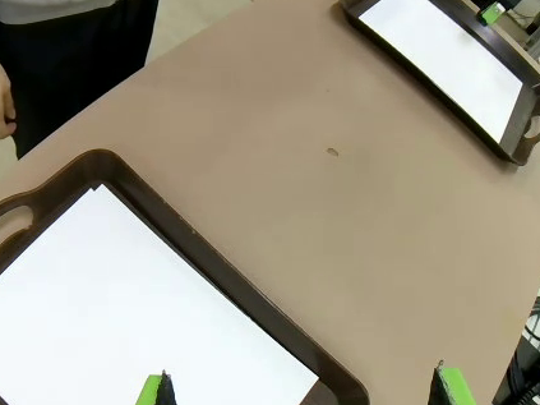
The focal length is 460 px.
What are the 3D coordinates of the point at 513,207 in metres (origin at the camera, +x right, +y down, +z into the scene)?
(0.370, 0.003, 0.635)

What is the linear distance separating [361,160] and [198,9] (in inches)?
60.89

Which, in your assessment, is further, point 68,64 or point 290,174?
point 68,64

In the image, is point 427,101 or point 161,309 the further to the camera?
point 427,101

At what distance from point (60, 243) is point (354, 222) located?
12.79 inches

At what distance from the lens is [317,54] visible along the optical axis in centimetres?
63.4

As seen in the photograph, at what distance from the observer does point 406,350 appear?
48.5cm

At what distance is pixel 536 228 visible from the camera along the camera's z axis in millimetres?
635

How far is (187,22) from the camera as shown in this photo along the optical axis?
1.797 m

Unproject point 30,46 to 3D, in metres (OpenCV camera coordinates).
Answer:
(-0.343, -0.227, 0.574)

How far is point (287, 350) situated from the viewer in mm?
440

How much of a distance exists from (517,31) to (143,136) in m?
2.765

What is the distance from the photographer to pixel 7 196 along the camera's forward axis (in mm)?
425

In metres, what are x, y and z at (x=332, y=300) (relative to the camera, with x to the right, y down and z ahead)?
(0.067, 0.105, 0.484)

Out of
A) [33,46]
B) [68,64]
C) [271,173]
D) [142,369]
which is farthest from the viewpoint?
[68,64]

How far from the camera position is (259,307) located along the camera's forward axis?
0.441 m

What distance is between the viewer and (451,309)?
20.67 inches

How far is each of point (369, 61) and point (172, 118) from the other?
0.318 m

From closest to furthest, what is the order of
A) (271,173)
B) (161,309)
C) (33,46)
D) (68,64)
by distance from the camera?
1. (161,309)
2. (271,173)
3. (33,46)
4. (68,64)

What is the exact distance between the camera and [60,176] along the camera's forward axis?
0.429 metres

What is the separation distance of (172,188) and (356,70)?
33.0cm

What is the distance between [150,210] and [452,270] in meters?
0.373

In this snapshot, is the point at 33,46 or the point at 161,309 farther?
the point at 33,46
